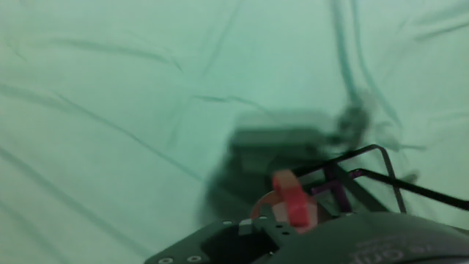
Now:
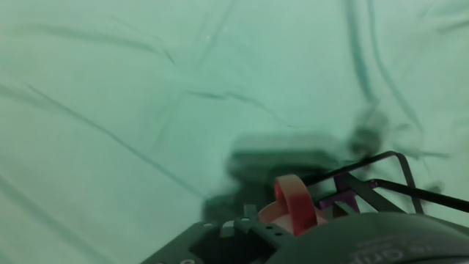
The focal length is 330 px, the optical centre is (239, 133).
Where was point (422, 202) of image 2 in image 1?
[402, 191]
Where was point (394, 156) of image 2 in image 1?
[377, 149]
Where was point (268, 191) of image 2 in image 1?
[267, 181]
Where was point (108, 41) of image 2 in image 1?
[123, 52]
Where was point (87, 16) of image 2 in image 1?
[104, 30]
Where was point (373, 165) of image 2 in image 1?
[356, 157]
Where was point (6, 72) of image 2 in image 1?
[34, 81]
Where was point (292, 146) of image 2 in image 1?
[287, 141]
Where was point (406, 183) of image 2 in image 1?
[387, 174]
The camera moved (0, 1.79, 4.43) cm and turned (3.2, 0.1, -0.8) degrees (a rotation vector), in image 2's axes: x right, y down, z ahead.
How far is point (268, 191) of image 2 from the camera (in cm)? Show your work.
Same point in image 1: (267, 181)
Lens distortion: small
Corrected for the turn = (267, 181) rotated by (-3.2, -0.1, 0.8) degrees = (266, 200)
Shift in y = 200 - 191 = 9 px, too small to triangulate
Depth by eye ~ 32.6 cm
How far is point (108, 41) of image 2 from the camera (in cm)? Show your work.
Same point in image 1: (123, 52)
Lens distortion: small
Corrected for the turn = (123, 52) rotated by (-3.2, -0.1, 0.8) degrees = (125, 70)
Shift in y = 70 - 41 = 29 px
Pixels from centre = 70 - 133 = -63 px
Depth = (focal length * move down - pixels from centre * move ahead) / shift = (330 * 1.79 - (-63) * 4.43) / 29 = (590.7 - (-279.09)) / 29 = 869.79 / 29 = 30.0 cm
